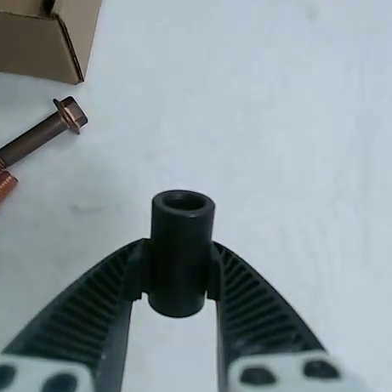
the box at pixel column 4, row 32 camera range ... 17.2 cm
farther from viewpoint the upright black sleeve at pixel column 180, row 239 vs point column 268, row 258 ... Point column 268, row 258
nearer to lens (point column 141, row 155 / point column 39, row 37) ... Point column 39, row 37
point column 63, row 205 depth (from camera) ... 19.4 cm
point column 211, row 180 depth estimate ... 20.4 cm
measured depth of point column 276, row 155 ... 21.0 cm
